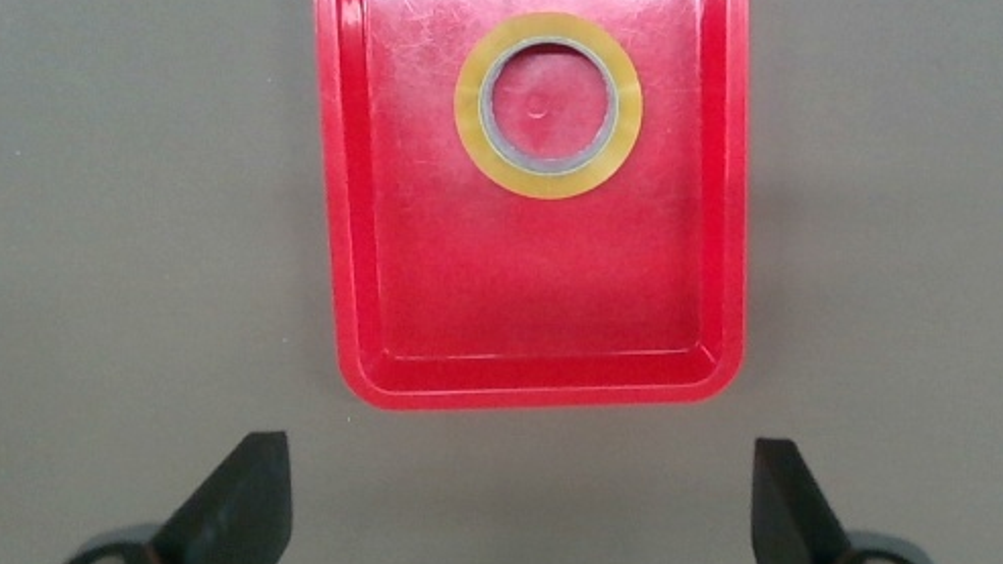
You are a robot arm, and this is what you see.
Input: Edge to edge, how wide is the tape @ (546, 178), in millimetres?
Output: 110 mm
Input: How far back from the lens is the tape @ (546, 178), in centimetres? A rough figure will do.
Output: 47 cm
